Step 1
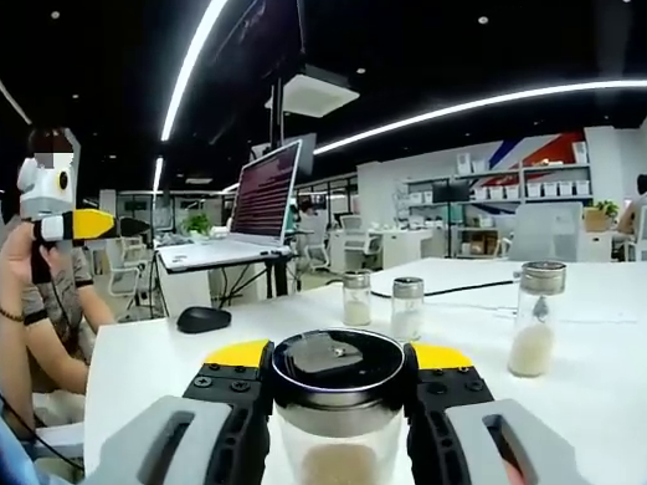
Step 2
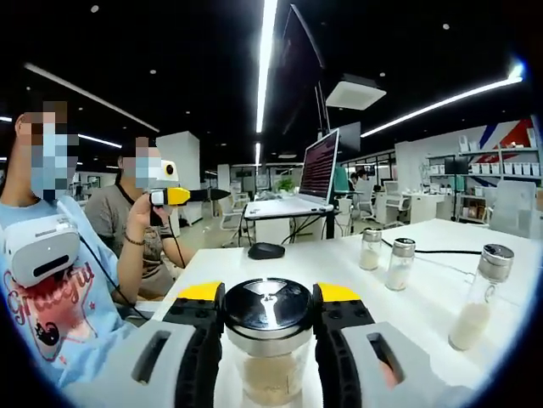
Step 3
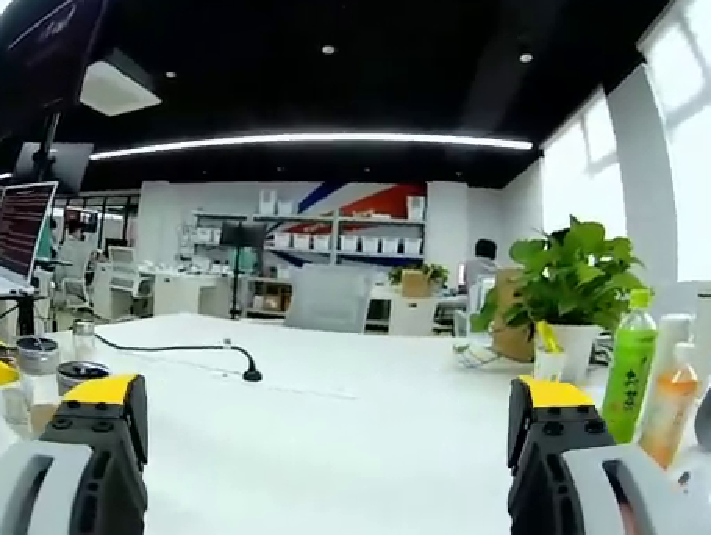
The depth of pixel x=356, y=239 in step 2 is 56 cm.
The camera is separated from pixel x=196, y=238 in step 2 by 301 cm.
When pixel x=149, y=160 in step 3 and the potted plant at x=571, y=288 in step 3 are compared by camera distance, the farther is pixel x=149, y=160 in step 3.
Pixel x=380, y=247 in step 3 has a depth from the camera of 524 cm.
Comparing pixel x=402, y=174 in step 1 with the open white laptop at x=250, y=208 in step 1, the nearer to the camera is the open white laptop at x=250, y=208 in step 1.
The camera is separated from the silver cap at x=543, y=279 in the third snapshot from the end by 19 cm.
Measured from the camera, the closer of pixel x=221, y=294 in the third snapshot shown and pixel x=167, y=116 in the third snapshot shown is pixel x=167, y=116 in the third snapshot shown.
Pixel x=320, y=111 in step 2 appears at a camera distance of 66 cm.
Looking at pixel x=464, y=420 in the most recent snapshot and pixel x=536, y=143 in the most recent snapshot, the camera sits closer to pixel x=464, y=420 in the most recent snapshot.
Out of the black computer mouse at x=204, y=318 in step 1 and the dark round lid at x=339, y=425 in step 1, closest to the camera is the dark round lid.
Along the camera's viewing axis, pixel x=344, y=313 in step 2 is 7 cm out.
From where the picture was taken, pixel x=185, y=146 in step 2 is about 378 cm away.
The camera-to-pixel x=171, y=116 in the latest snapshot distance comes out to 320 cm.
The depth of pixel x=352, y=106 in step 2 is 285 cm.
